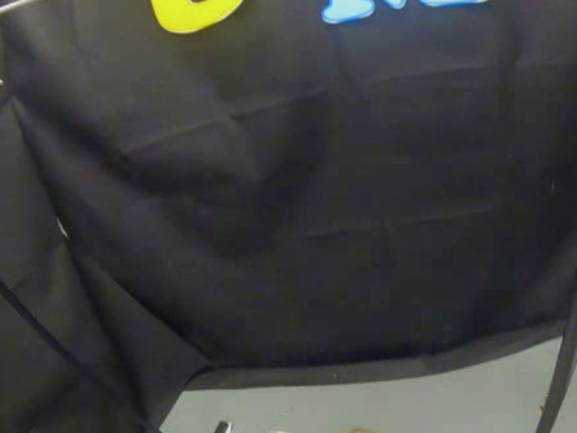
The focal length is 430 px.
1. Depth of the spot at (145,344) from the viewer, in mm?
Around 1118 millimetres.
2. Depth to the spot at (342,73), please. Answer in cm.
Around 77.2 centimetres.
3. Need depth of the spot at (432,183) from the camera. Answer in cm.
Around 84.8 centimetres.
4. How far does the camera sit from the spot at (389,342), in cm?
Around 110.7 centimetres.
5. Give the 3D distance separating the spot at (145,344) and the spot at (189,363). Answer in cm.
Around 18.8 centimetres.
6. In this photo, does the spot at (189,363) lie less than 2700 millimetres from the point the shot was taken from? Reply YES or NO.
YES.
